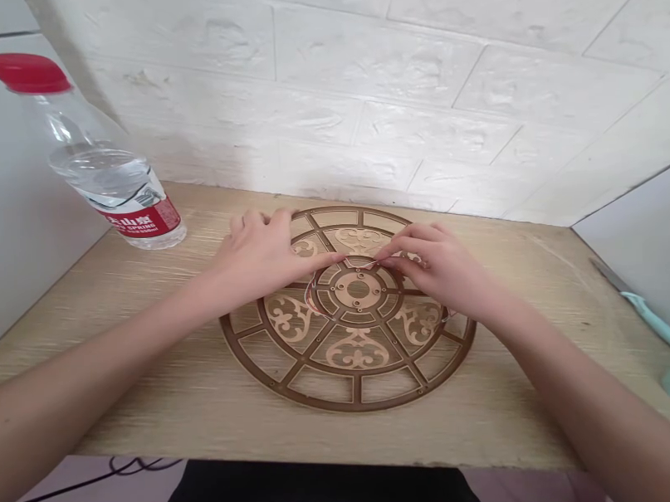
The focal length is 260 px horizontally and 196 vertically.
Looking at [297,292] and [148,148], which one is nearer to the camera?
[297,292]

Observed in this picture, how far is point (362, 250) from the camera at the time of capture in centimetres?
29.1

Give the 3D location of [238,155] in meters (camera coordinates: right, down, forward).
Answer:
(-0.138, -0.181, 0.369)

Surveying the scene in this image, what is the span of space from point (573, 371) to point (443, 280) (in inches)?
4.77

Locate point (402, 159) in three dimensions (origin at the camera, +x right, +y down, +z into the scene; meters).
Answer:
(0.096, -0.174, 0.364)

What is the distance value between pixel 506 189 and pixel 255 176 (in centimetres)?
39.7

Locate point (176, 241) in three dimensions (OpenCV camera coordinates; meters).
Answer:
(-0.198, -0.017, 0.332)

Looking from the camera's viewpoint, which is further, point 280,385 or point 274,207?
point 274,207

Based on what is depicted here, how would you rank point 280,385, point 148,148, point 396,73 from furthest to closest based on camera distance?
1. point 148,148
2. point 396,73
3. point 280,385

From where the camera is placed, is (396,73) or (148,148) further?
(148,148)

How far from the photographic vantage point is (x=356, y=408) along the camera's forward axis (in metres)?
0.225

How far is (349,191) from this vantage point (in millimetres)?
426

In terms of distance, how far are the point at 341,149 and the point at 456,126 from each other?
0.492ft

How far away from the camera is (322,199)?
43.7 centimetres

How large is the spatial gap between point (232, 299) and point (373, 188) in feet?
1.056

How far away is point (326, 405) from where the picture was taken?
0.728ft

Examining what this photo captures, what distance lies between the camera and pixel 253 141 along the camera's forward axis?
1.140 ft

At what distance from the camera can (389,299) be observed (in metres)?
0.274

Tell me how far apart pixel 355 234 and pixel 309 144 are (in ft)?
0.602

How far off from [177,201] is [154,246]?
118 millimetres

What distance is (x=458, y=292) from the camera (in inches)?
8.44

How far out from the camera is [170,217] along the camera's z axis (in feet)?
0.959

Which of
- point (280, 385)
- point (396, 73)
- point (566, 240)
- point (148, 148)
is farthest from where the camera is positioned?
point (566, 240)
